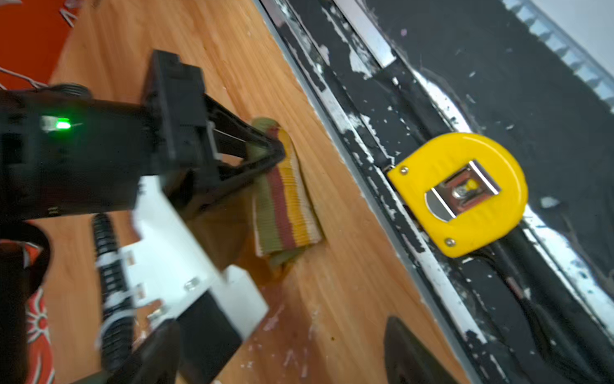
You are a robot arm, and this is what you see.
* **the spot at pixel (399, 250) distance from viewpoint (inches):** 7.7
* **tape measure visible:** Yes
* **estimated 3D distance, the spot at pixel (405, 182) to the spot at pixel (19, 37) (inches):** 31.0
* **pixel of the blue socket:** Not found
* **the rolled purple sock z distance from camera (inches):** No rolled purple sock in view
